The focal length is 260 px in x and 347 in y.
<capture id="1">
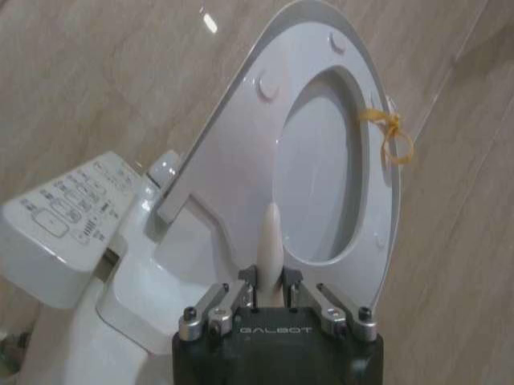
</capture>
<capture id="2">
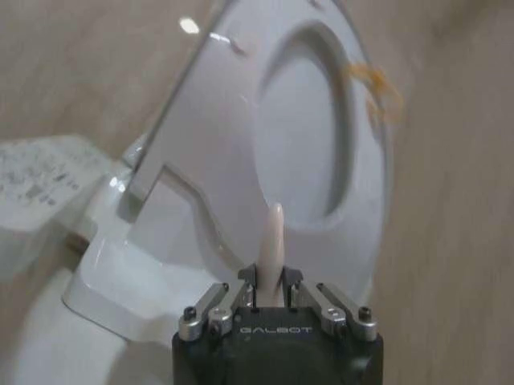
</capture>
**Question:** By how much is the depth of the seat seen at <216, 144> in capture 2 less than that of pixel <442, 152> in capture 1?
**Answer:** 55.7 cm

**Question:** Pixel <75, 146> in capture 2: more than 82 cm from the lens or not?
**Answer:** no

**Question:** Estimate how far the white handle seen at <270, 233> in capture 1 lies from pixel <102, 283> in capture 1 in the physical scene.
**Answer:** 26.7 cm

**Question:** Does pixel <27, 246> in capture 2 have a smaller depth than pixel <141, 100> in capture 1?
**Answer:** yes

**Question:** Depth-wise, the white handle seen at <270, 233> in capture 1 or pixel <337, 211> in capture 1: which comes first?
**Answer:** the white handle seen at <270, 233> in capture 1

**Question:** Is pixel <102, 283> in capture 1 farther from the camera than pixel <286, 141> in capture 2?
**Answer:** no

